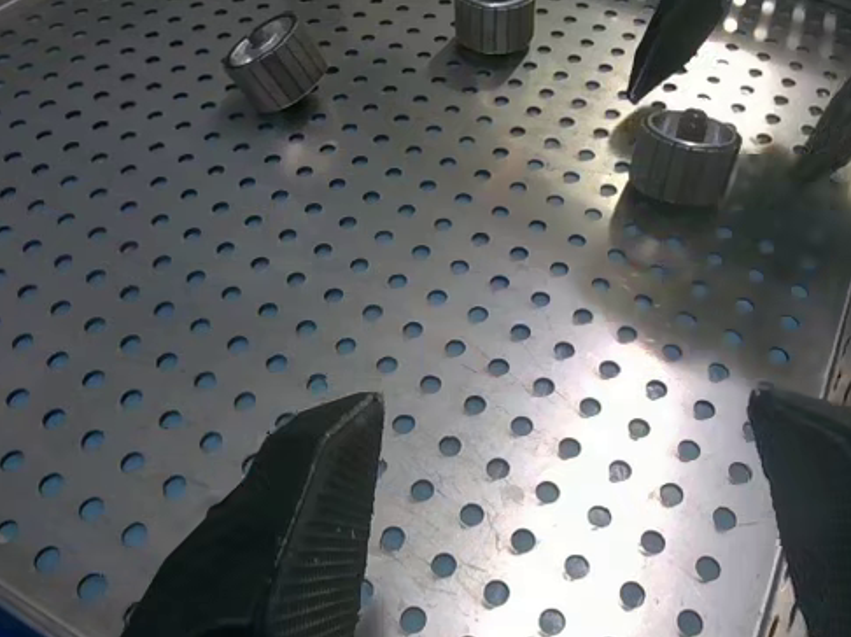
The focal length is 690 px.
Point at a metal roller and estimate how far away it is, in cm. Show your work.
Position in the image: (277, 65)
Opposite edges: (243, 91), (310, 38)
Span in the image = √((310 − 243)² + (91 − 38)²) = 85 px
True span ≈ 3.3 cm
Depth = focal length × true span ÷ span in the image = 690 × 3.3 ÷ 85 = 26.8 cm
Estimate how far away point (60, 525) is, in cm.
17.6
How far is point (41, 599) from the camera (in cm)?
16.1
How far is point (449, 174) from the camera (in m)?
0.26
